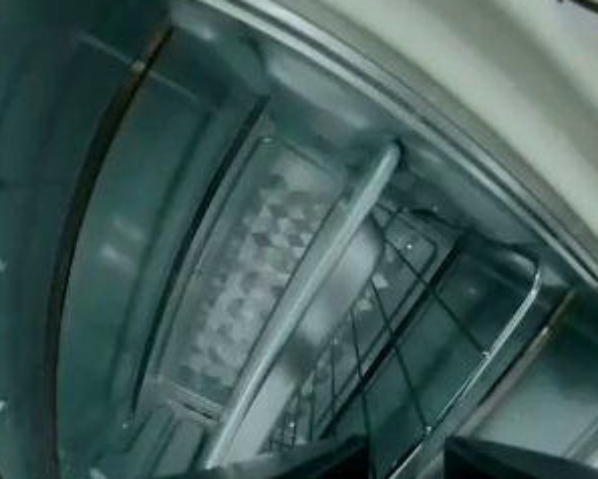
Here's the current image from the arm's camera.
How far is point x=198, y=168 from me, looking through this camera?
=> 23.2 cm.
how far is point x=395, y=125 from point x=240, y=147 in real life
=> Roughly 19.3 cm.
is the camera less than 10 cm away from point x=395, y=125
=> yes
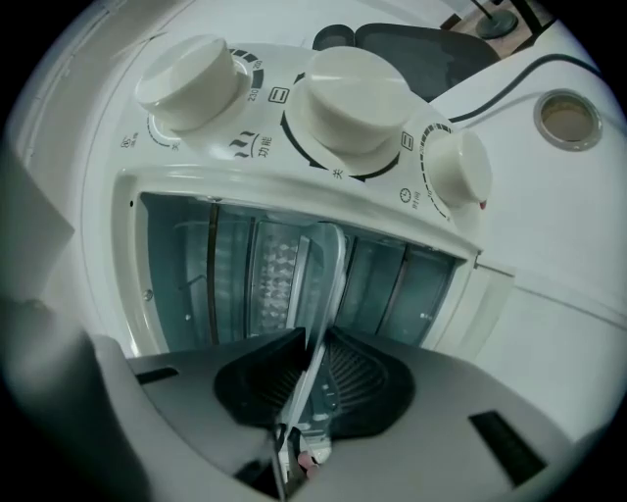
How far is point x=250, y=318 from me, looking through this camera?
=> 32.0 cm.
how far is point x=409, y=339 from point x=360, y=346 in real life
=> Roughly 10.3 cm.
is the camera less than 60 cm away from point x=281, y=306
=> yes
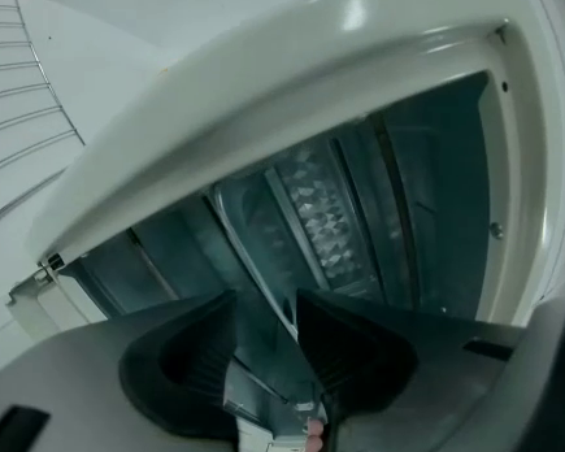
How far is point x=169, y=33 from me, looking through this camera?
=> 28.8 cm.
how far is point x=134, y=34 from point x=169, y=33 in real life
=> Roughly 10.4 cm.
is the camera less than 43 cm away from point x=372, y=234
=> yes
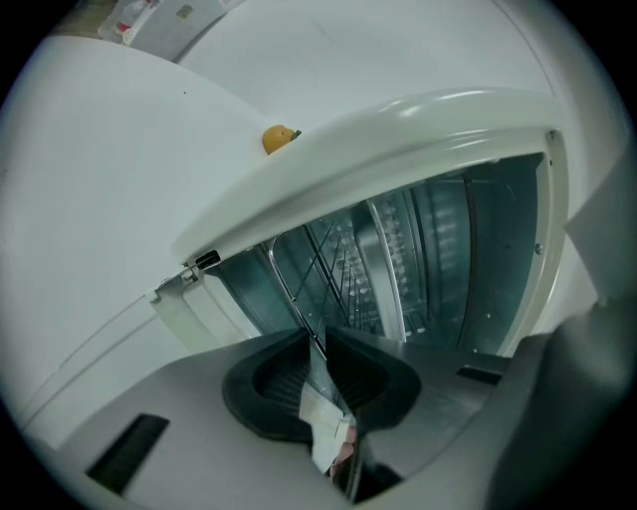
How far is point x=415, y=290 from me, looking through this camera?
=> 32.5 cm.
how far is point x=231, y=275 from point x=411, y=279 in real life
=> Roughly 35.8 cm.
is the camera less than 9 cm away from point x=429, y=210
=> no
